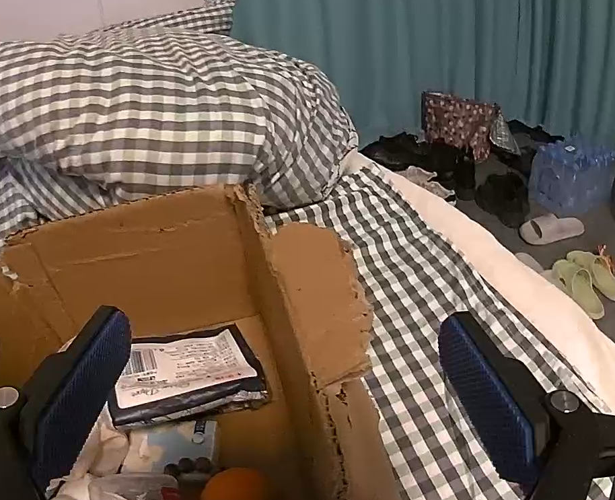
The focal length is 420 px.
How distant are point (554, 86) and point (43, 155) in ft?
7.271

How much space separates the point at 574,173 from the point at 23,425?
1672 millimetres

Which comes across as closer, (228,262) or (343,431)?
(343,431)

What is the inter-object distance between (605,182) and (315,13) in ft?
4.521

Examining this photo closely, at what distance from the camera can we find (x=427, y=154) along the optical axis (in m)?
1.739

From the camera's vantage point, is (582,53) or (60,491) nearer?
(60,491)

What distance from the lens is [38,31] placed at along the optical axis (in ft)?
3.196

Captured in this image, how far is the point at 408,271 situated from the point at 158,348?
251 mm

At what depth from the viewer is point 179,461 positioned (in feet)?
0.850

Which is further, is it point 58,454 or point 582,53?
point 582,53

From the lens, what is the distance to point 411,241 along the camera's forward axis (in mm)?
448

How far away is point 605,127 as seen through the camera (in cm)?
155.5

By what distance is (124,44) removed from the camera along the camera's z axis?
0.377m

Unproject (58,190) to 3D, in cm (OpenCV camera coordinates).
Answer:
(-25.3, -5.5, 36.7)

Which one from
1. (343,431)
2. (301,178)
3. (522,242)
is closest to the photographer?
(343,431)

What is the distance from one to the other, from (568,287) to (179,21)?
1.331 meters

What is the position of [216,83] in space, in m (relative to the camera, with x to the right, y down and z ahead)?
(-0.082, -0.151, 0.351)

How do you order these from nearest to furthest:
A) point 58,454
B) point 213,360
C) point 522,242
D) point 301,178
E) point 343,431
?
point 58,454
point 343,431
point 213,360
point 301,178
point 522,242

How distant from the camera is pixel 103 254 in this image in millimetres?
329

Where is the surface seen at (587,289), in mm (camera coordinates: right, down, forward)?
(897, 154, 1119)

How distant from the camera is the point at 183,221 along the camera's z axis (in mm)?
331

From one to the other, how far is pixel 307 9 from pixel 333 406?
1500mm

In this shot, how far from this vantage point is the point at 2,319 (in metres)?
0.283
